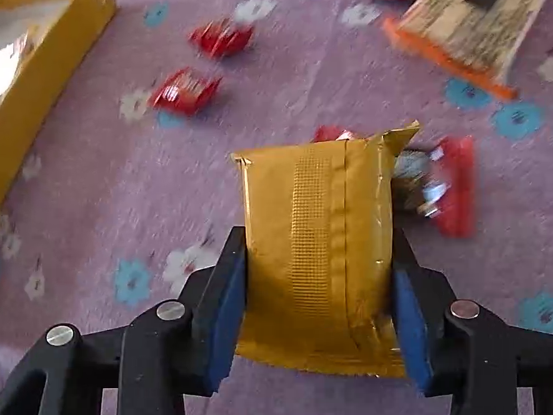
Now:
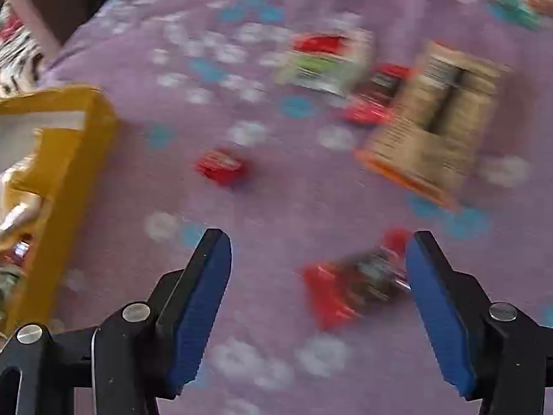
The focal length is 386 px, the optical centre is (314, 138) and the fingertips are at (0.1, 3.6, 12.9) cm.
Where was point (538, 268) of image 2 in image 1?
out of view
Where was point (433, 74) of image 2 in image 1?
out of view
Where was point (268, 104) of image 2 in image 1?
out of view
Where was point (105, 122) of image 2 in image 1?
[100, 6]
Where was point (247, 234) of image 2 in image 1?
[237, 112]
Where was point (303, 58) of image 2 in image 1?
out of view
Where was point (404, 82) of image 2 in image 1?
out of view
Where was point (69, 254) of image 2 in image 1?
[31, 139]
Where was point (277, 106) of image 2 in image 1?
out of view
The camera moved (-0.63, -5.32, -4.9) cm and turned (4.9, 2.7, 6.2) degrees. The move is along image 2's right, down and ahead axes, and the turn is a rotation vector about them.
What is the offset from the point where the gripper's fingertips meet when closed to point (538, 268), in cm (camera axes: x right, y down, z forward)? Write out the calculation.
Match in image 1: out of view, so can't triangulate
Estimated depth ~ 17.7 cm
Right of the camera ~ 12.3 cm
Down from the camera ~ 7.1 cm
From the fingertips = (right, down, depth) - fingertips = (12.3, 7.1, 17.7) - (0.1, 3.6, 12.9) = (12.2, 3.5, 4.8) cm
Between the fingers? no
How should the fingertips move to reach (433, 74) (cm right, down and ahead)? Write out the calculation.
Match in image 1: out of view, so can't triangulate
Estimated depth ~ 25.1 cm
Right of the camera ~ 8.1 cm
Down from the camera ~ -4.4 cm
From the fingertips = (right, down, depth) - fingertips = (8.1, -4.4, 25.1) - (0.1, 3.6, 12.9) = (8.0, -8.0, 12.2) cm
Between the fingers? no
